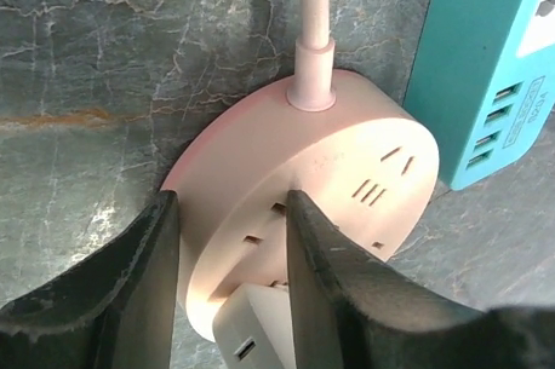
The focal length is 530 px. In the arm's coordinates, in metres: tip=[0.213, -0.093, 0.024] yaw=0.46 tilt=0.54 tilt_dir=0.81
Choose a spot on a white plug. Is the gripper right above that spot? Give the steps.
White plug: pixel (253, 332)
Going straight down, the gripper lands at: (231, 200)
Offset right in the image ≈ -0.009 m, ignoring height (the point only appears right of the landing spot because of the viewpoint)
Offset up in the image ≈ -0.023 m
Image right, in the arm's axes = (cos(yaw), sin(yaw)) = (cos(0.46), sin(0.46)) = (0.896, 0.444)
Image up, in the arm's axes = (-sin(yaw), cos(yaw)) = (-0.444, 0.896)
Move = offset right × image right + offset up × image up = -0.009 × (0.896, 0.444) + (-0.023) × (-0.444, 0.896) = (0.002, -0.025) m
Goal = tip + move = (0.213, -0.093) + (0.002, -0.025) = (0.215, -0.118) m
Length of the move = √(0.002² + (-0.025)²) = 0.025 m
Lined up (within 0.02 m)? 0.025 ≥ 0.02, so no
